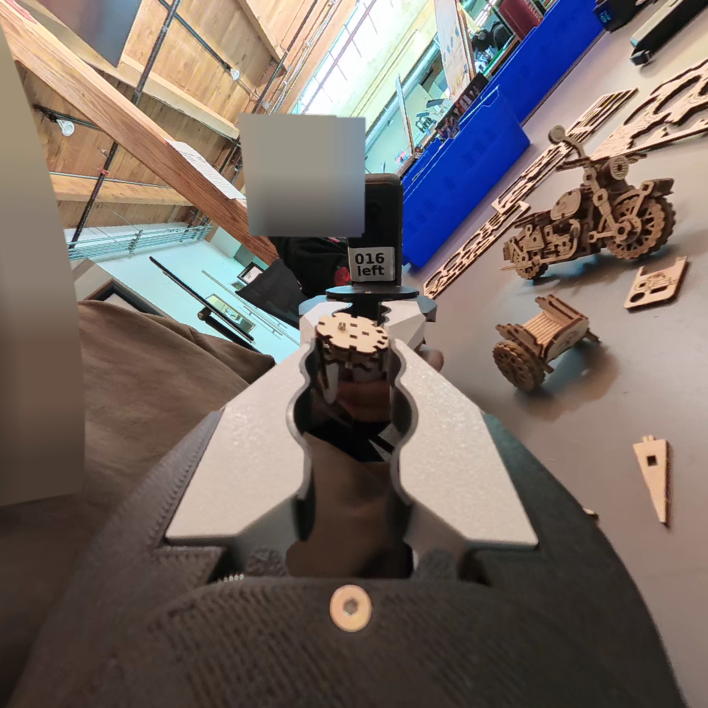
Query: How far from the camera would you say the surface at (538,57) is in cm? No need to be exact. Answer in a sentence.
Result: Seen from the camera, the surface at (538,57) lies at a depth of 74 cm.
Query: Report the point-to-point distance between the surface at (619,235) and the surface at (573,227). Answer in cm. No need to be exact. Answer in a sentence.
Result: In the real scene, the surface at (619,235) and the surface at (573,227) are separated by 3 cm, point to point.
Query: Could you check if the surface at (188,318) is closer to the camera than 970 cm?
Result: yes
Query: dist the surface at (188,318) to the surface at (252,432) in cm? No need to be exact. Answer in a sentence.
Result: Measured in 3D, the distance from the surface at (188,318) to the surface at (252,432) is 435 cm.
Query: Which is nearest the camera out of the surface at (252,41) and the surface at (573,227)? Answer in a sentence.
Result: In the comparison between the surface at (252,41) and the surface at (573,227), the closer to the camera is the surface at (573,227).
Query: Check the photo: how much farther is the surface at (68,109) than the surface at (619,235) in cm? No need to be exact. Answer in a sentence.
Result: The surface at (68,109) is farther from the camera than the surface at (619,235) by 279 cm.
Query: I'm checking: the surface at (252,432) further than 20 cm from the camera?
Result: no
